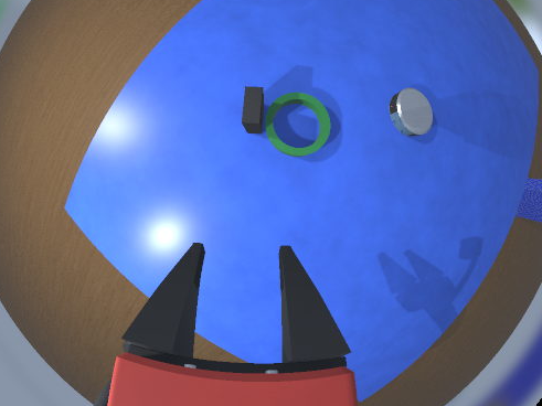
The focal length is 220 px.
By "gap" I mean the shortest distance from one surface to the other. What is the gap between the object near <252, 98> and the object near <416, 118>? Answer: 8.7 inches
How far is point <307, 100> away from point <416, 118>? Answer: 7.7 inches
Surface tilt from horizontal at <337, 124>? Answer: 0 deg
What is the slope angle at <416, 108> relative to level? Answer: 0 deg
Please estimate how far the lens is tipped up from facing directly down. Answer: 8 deg
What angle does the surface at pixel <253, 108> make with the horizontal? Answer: 0 deg
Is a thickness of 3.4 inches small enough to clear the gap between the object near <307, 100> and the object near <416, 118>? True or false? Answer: true
